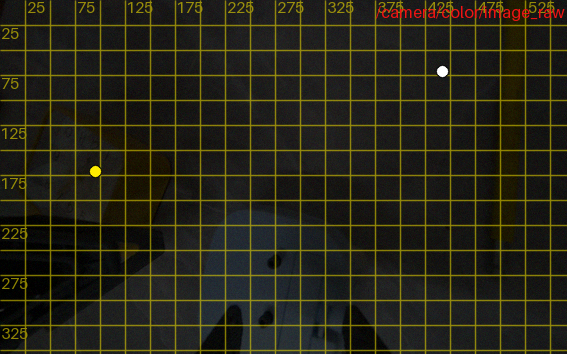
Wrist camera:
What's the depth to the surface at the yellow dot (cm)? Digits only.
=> 22.0
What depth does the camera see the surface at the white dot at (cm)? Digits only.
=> 14.8
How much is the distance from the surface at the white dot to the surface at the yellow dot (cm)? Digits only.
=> 29.2
